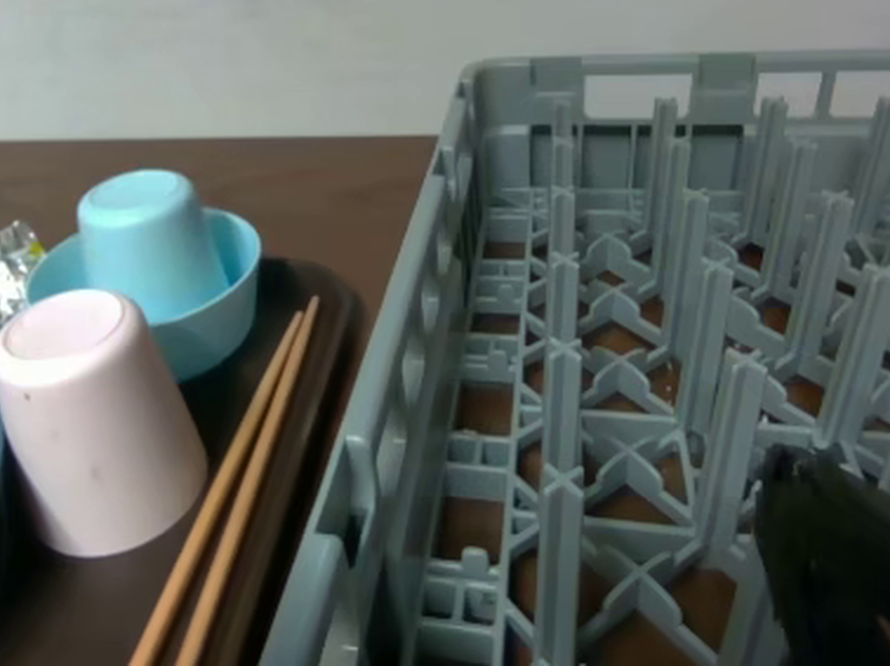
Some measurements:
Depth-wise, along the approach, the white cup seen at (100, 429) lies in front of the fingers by 14.5cm.
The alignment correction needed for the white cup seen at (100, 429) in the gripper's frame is 9.4cm left and 10.2cm down.
